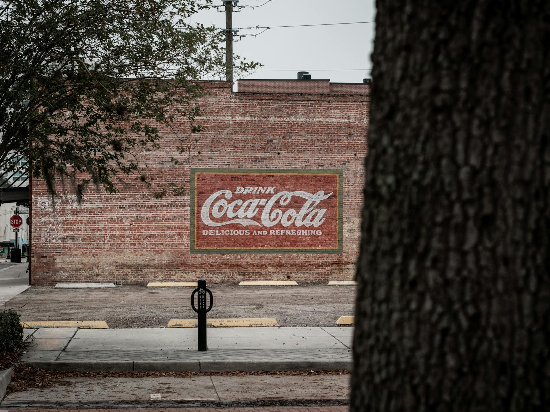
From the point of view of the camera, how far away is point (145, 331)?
11911mm

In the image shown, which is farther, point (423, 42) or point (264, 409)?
point (264, 409)

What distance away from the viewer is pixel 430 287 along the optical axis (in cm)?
180

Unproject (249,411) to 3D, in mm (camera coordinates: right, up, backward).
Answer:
(-288, -2328, -7027)

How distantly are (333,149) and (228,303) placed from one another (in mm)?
8183

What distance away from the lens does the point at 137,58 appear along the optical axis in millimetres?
10419

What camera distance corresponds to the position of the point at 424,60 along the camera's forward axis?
1.85 meters

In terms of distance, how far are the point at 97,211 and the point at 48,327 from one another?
30.4ft

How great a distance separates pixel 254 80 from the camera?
60.7 meters

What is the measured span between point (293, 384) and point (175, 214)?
1405cm

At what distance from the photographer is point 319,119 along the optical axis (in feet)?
73.1

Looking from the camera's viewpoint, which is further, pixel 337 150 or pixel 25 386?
pixel 337 150

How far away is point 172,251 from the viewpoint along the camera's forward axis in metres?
21.7

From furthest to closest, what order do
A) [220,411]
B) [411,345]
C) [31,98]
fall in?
[31,98] → [220,411] → [411,345]

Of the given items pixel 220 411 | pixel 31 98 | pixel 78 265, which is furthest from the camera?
pixel 78 265

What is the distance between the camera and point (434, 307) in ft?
5.87

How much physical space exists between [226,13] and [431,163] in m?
28.6

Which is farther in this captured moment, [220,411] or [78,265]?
[78,265]

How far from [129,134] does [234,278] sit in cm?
625

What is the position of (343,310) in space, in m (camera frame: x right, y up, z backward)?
(1.71, -2.60, -15.46)

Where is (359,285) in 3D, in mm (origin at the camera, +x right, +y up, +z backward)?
(274, -258, -2004)

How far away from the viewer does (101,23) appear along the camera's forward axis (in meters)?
9.96

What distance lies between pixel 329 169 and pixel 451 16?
20543 millimetres
